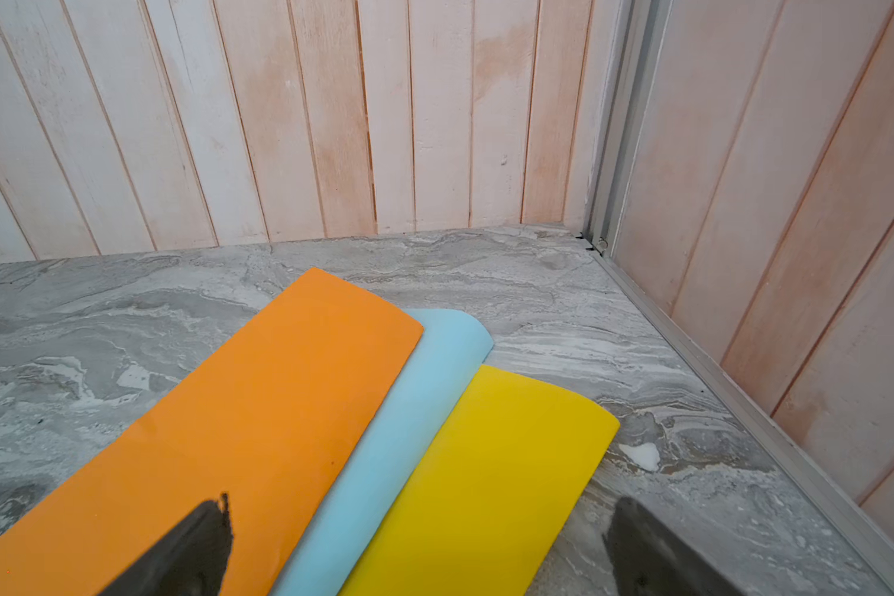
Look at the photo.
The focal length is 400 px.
how far do I still have to push forward to be even with the yellow paper located at (502, 469)
Roughly is fine. Reply in plain English.
I'd say 9 cm.
how far forward along the gripper's pointing direction is the blue paper located at (416, 415) relative to the finger tips
Roughly is fine. Reply in plain English.
Still 13 cm.
In this wrist-cam shot, is the orange paper located at (219, 427) right of the fingers? True or false?
False.
Does the yellow paper located at (502, 469) lie left or right of the jaws? Reply in plain English.
The yellow paper located at (502, 469)? right.
